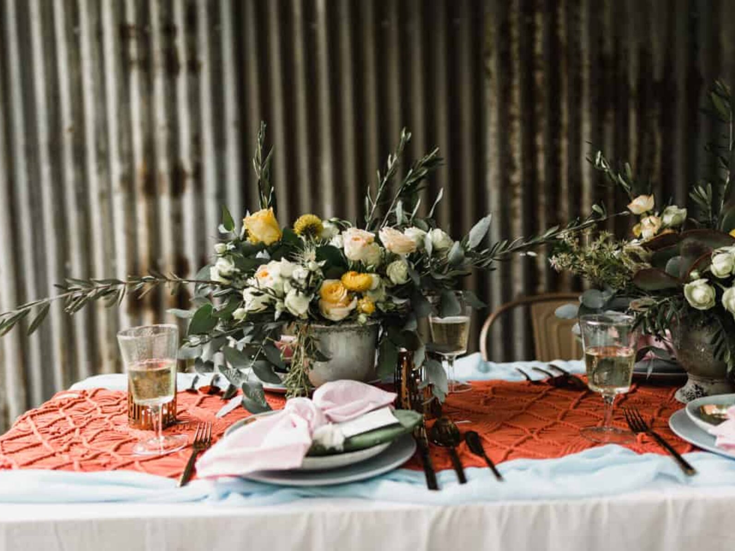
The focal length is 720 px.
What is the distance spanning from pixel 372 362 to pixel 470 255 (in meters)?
0.29

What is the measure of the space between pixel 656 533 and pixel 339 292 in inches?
24.9

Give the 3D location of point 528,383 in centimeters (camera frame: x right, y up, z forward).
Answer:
(36, -25, 164)

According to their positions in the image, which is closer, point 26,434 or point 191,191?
point 26,434

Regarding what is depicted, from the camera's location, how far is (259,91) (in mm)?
2777

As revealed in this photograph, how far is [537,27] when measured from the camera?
2.83 meters

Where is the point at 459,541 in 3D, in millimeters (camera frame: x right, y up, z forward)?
(128, -369, 1001)

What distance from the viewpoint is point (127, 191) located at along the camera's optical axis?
2782 mm

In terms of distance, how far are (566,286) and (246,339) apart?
188cm

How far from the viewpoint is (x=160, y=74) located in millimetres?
2747

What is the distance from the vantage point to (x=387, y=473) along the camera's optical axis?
1078 mm

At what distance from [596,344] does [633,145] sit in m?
1.90

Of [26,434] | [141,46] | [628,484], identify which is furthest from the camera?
[141,46]

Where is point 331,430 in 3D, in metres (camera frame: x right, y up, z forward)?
(-0.05, -0.23, 1.07)

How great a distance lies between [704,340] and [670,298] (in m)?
0.11

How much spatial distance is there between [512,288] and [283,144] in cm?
109

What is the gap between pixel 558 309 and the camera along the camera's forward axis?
165cm

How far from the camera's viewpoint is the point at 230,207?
2.82 metres

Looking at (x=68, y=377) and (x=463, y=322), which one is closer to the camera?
(x=463, y=322)

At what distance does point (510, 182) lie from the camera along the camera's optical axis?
9.48ft

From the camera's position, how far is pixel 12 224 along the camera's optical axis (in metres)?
2.76

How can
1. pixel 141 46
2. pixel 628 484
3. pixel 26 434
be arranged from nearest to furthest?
pixel 628 484 < pixel 26 434 < pixel 141 46
